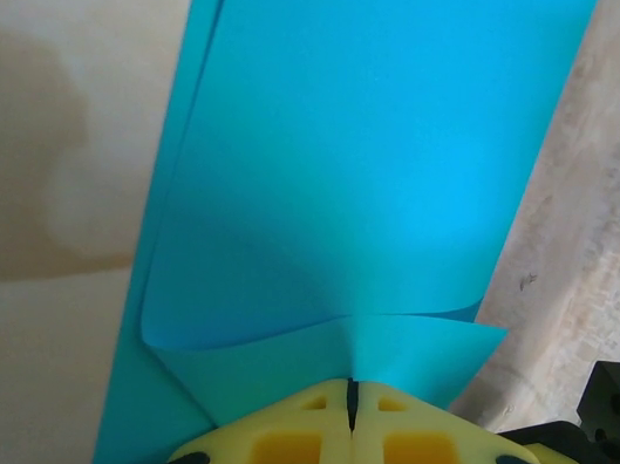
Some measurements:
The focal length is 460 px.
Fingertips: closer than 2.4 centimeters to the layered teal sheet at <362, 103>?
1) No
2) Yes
1) No
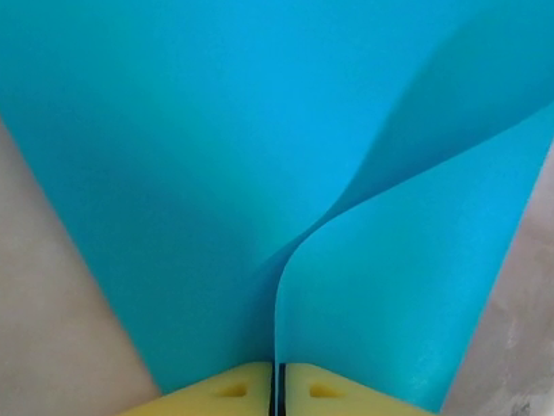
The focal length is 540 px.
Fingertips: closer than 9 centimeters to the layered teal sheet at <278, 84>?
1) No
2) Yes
2) Yes
